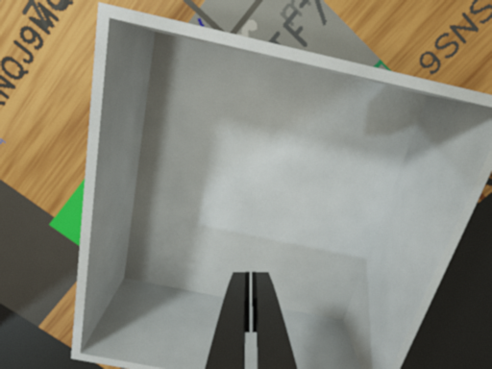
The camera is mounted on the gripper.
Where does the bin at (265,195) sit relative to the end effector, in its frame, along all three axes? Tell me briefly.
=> Roughly 0.9 cm right, 0.8 cm up and 8.2 cm forward.
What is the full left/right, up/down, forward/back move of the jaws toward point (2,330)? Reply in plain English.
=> 18.0 cm left, 10.0 cm down and 8.7 cm forward, relative to the hand.
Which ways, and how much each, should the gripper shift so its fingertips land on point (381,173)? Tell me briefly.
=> 7.8 cm right, 2.2 cm up and 8.2 cm forward.
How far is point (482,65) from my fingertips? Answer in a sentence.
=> Distance is 17.4 cm.
